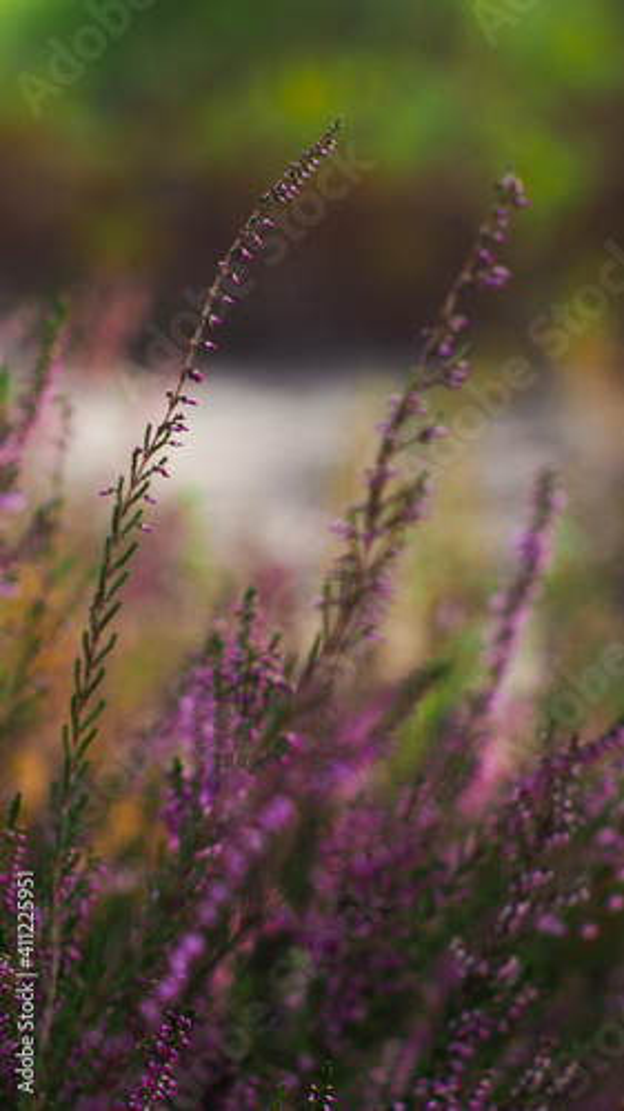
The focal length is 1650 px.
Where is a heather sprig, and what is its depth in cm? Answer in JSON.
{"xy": [118, 561], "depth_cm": 29.3}
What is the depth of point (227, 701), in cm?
36.1
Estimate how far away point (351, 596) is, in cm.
33.2
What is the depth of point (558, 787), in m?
0.376
